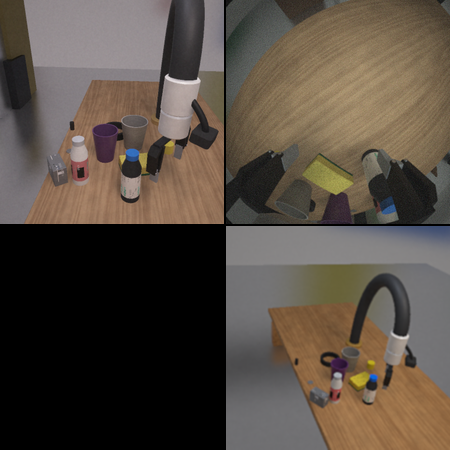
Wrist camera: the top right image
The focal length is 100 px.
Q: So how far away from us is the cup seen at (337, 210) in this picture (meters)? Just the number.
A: 0.145
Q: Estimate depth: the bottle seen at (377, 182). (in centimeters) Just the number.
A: 10.1
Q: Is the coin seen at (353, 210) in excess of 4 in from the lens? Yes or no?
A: yes
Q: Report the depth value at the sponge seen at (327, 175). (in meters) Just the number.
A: 0.172
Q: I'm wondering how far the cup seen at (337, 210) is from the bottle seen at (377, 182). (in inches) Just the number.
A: 5.7
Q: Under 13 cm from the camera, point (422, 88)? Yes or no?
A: no
